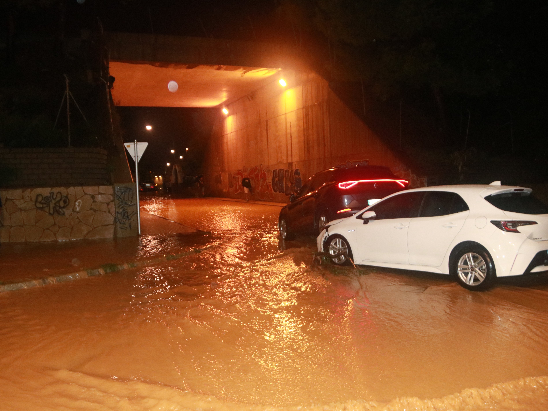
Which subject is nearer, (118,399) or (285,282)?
(118,399)

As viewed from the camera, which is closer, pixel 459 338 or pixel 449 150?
pixel 459 338

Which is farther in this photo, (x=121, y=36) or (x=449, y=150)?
(x=121, y=36)

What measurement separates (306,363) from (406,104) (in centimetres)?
1857

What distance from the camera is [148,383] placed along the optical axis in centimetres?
422

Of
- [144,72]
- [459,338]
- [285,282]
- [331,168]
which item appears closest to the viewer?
[459,338]

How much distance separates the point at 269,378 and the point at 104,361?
1.61 metres

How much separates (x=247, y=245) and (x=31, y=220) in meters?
5.88

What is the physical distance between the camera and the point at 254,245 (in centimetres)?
1271

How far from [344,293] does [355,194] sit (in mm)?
4159

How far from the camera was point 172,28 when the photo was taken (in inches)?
1040

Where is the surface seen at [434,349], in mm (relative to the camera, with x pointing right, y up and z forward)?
(1544, -1384, 4886)

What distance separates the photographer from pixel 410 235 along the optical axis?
7.77m

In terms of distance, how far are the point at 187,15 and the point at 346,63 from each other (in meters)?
11.0

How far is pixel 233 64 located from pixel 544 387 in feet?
78.3

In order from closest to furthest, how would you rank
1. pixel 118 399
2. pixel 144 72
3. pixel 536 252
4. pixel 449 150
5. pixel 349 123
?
pixel 118 399 → pixel 536 252 → pixel 449 150 → pixel 349 123 → pixel 144 72

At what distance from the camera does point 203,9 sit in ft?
92.4

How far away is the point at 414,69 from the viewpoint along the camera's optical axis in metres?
18.1

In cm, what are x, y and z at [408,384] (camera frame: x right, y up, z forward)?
(109, -145, 412)

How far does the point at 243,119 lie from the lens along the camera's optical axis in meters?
35.9

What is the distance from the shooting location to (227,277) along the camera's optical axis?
28.6 ft

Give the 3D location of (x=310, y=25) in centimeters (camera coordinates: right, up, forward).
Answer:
(172, 861, 2422)

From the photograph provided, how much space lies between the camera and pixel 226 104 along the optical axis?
38.8 m
